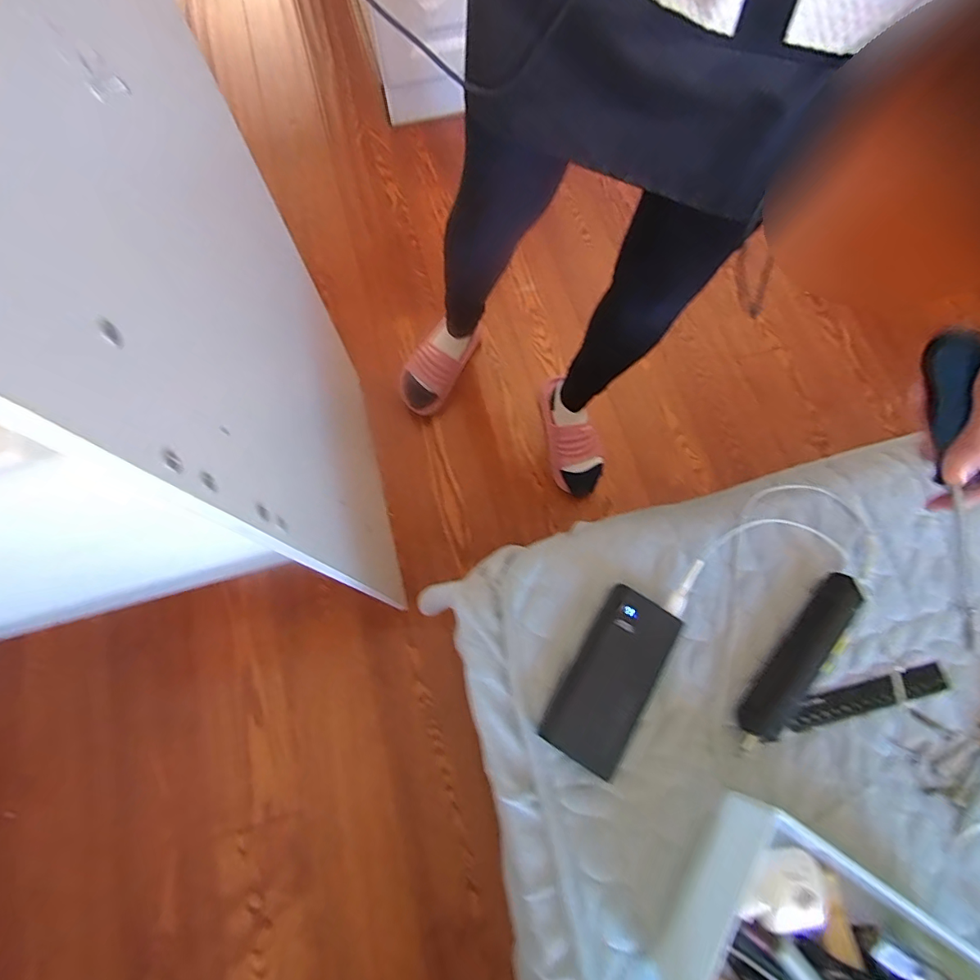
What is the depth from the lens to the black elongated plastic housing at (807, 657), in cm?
42.2
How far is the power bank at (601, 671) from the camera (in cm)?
40.8
